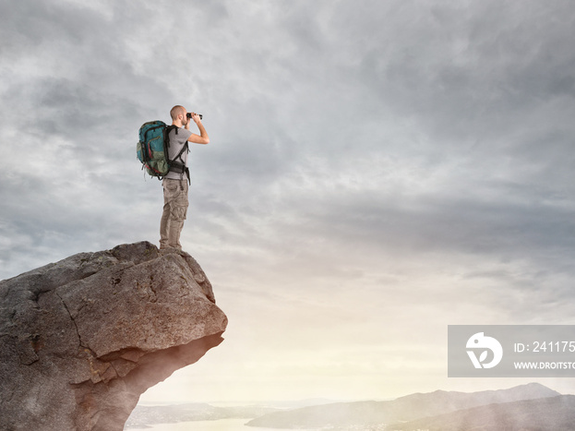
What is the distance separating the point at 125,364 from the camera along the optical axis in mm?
17587

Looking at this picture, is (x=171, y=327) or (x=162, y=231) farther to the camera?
(x=162, y=231)

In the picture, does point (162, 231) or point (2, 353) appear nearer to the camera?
point (2, 353)

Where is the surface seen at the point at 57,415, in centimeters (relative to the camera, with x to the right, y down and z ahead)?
(-771, 668, 1645)

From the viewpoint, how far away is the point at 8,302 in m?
18.4

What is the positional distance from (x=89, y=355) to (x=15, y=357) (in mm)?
2435

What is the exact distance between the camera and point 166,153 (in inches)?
771

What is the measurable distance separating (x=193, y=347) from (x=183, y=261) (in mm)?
3329

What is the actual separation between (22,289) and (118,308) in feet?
13.5

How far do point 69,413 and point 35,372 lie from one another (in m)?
1.83

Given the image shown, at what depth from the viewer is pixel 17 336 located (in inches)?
670

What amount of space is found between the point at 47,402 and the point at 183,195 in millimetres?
8750

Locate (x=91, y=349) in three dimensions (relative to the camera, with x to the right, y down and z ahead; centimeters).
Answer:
(-683, 465, 1708)

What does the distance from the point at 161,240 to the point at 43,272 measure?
4573 millimetres

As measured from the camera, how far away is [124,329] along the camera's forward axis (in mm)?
17163

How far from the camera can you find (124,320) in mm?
17241

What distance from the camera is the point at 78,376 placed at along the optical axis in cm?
1684

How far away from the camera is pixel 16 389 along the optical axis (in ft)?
54.0

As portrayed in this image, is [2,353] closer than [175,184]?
Yes

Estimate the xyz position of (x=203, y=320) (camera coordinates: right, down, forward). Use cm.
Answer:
(-309, 382, 1775)

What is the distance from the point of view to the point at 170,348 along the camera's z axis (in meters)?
17.9
